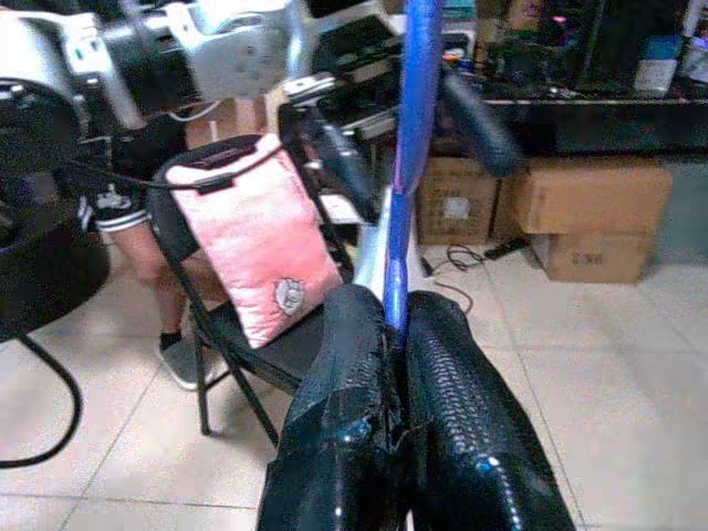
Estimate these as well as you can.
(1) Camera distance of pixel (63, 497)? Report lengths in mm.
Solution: 993 mm
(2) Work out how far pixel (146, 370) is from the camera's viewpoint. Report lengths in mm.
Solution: 1316 mm
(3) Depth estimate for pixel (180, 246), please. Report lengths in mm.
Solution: 859 mm
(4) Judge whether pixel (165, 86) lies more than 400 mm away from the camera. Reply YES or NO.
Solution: NO
